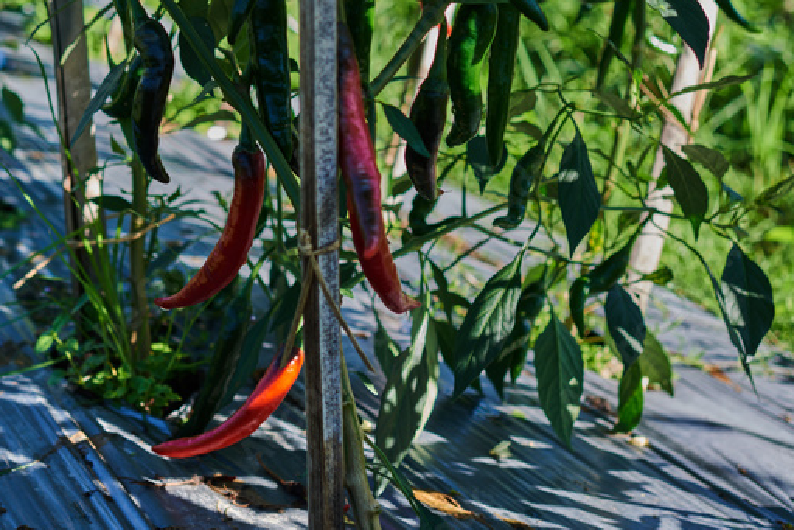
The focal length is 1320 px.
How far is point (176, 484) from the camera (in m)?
0.947
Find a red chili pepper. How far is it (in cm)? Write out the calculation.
Location: (358, 153)
Edges: (342, 25), (370, 255)
Size in pixels = sqrt((370 - 342)^2 + (255 - 25)^2) = 232 px
Real size ≈ 12.5 cm
Distance from the camera = focal length * real size / size in pixels = 1320 * 12.5 / 232 = 71.1 cm
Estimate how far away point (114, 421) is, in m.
1.025
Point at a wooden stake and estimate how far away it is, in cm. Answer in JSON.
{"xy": [70, 66], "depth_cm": 104.4}
